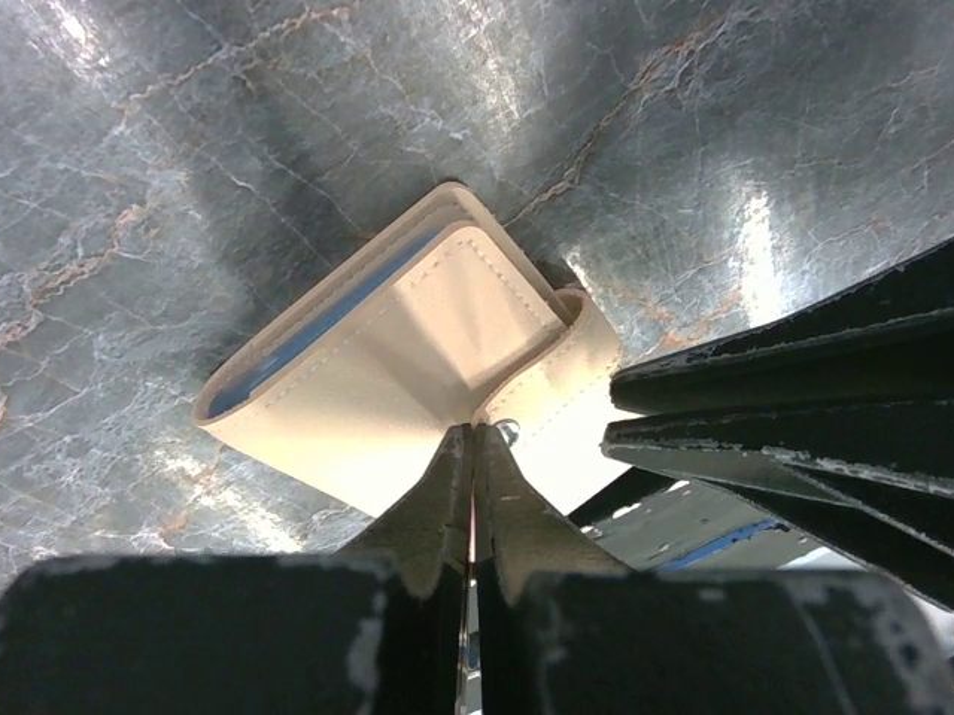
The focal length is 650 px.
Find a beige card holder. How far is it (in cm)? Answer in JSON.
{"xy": [431, 341], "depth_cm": 13.8}
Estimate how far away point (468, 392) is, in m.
0.151
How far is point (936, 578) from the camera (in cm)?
12.2
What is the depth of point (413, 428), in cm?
15.3
